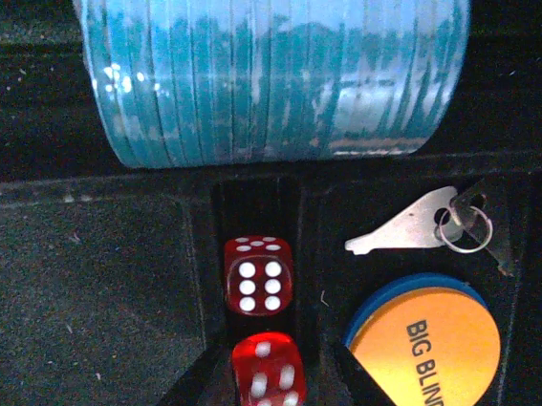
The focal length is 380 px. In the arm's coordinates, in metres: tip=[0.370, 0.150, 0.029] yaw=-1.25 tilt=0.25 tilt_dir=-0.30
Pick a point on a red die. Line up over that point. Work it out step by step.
Red die: pixel (267, 363)
Going straight down, the gripper lands at: (275, 361)
Gap right in the image: about -0.003 m
Gap up in the image: about 0.002 m
Image right, in the arm's axes = (cos(yaw), sin(yaw)) = (cos(-1.25), sin(-1.25)) = (0.315, -0.949)
Image up, in the arm's axes = (-sin(yaw), cos(yaw)) = (0.949, 0.315)
Move = gap right * image right + gap up * image up = -0.003 * (0.315, -0.949) + 0.002 * (0.949, 0.315) = (0.001, 0.003) m
New position = tip + move = (0.370, 0.150) + (0.001, 0.003) = (0.371, 0.153) m
Distance to move = sqrt(0.001^2 + 0.003^2) = 0.003 m
Lined up before moving (within 0.02 m)? 0.003 < 0.02, so yes
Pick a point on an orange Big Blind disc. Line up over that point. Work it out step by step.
Orange Big Blind disc: pixel (428, 346)
Going straight down, the gripper lands at: (275, 361)
Gap right in the image: about 0.046 m
Gap up in the image: about -0.004 m
Image right, in the arm's axes = (cos(yaw), sin(yaw)) = (cos(-1.25), sin(-1.25)) = (0.315, -0.949)
Image up, in the arm's axes = (-sin(yaw), cos(yaw)) = (0.949, 0.315)
Move = gap right * image right + gap up * image up = 0.046 * (0.315, -0.949) + (-0.004) * (0.949, 0.315) = (0.011, -0.045) m
New position = tip + move = (0.370, 0.150) + (0.011, -0.045) = (0.381, 0.105) m
Distance to move = sqrt(0.011^2 + (-0.045)^2) = 0.046 m
Lined up before moving (within 0.02 m)? 0.046 >= 0.02, so no
